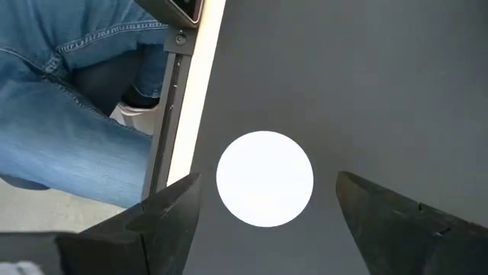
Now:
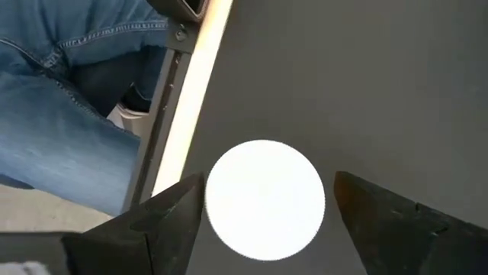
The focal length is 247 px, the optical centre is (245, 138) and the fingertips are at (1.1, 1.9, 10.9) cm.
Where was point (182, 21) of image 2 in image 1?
[181, 27]
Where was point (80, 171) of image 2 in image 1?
[91, 168]
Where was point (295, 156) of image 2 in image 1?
[291, 145]
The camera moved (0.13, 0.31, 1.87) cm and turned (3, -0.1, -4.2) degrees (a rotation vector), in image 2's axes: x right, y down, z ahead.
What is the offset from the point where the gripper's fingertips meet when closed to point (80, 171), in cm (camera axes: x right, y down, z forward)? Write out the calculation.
Match in image 1: (91, 168)
Lens distortion: small, but there's too little parallax to triangulate reliably
Estimated depth ≈ 26.9 cm
Right of the camera ≈ -18.2 cm
Down from the camera ≈ 3.6 cm
Offset = (right, down, depth) − fingertips = (-18.2, 3.6, 26.9) − (1.1, 1.9, 10.9) = (-19.3, 1.7, 16.0) cm
Between the fingers? no
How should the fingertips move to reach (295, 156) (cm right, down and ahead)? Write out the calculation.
Match in image 1: (291, 145)
Lens distortion: small
Corrected for the turn = (291, 145) rotated by (-3, 0.1, 4.2) degrees = (290, 161)
Disparity in x = 290 − 295 = -5 px, too small to triangulate
Estimated depth ≈ 9.5 cm
Right of the camera = (x − centre x) × depth / focal length = (295 − 245) × 9.5 / 247 = 1.9 cm
Down from the camera = (y − centre y) × depth / focal length = (156 − 138) × 9.5 / 247 = 0.7 cm
Offset = (right, down, depth) − fingertips = (1.9, 0.7, 9.5) − (1.1, 1.9, 10.9) = (0.8, -1.2, -1.4) cm
Between the fingers? maybe
